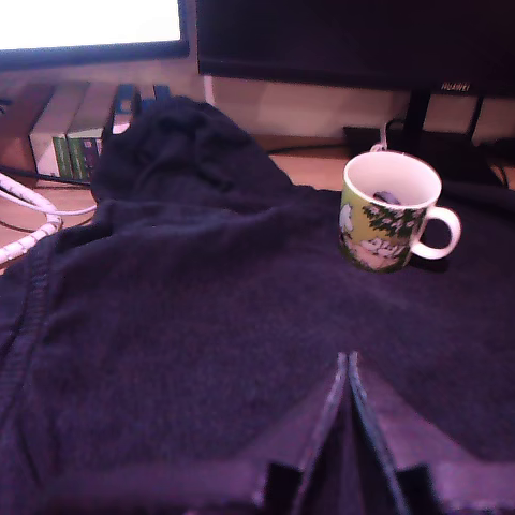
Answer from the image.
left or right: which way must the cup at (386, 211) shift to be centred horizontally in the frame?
left
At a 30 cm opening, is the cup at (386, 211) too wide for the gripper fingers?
No
